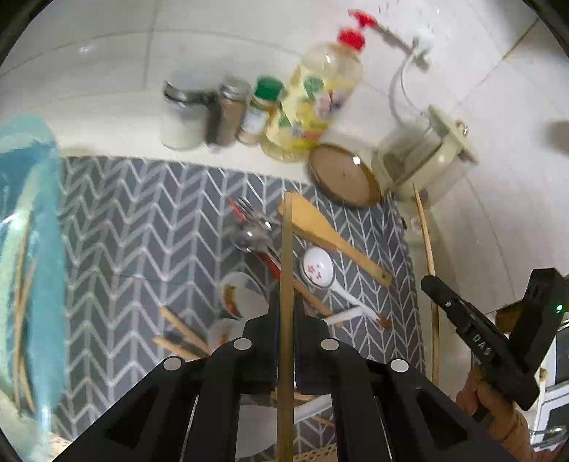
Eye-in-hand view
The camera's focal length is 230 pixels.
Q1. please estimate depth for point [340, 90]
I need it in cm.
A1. 24.9 centimetres, roughly.

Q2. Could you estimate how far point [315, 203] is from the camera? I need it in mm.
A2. Close to 340 millimetres.

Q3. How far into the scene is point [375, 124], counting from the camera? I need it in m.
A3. Point [375, 124] sits about 0.409 metres away.

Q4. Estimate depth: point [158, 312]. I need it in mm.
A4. About 185 millimetres from the camera.

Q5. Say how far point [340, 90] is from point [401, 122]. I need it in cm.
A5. Around 23.9 centimetres, point to point.

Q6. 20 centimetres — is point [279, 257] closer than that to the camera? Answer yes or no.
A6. No.

